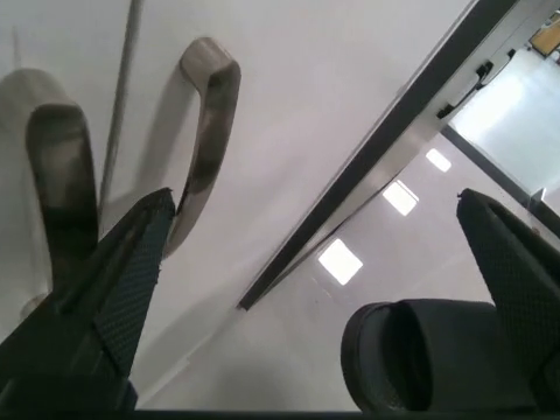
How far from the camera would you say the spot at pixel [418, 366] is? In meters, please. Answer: 0.276
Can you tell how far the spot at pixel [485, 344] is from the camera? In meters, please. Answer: 0.277
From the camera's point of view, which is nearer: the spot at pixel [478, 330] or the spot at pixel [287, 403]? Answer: spot at pixel [478, 330]
